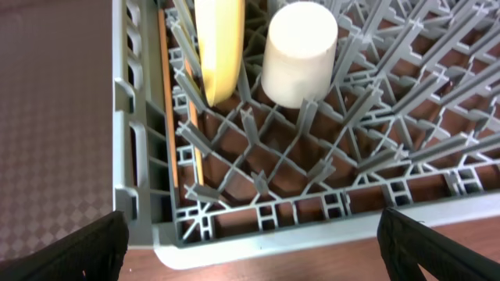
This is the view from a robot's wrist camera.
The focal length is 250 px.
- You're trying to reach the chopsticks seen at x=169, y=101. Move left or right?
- The chopsticks seen at x=169, y=101 lies to the gripper's left.
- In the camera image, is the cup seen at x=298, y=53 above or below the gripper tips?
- In the camera image, the cup seen at x=298, y=53 is above the gripper tips.
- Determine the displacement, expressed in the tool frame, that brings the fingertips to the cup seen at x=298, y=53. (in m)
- Measured from the fingertips in the gripper frame, the cup seen at x=298, y=53 lies 0.040m right, 0.049m up and 0.147m forward.
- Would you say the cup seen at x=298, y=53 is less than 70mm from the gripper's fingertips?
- No.
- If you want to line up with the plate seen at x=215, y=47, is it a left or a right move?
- From the hand's current position, the plate seen at x=215, y=47 is to the left.
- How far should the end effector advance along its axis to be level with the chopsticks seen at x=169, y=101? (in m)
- For the fingertips to be even with the chopsticks seen at x=169, y=101, the arm must advance 0.222m.
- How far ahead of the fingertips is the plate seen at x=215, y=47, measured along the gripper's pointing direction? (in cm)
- The forward offset of the plate seen at x=215, y=47 from the gripper's fingertips along the gripper's axis is 11.2cm.
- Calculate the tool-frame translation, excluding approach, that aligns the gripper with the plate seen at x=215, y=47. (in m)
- The sideways and vertical offset from the gripper's axis to the plate seen at x=215, y=47 is 0.023m left and 0.057m up.
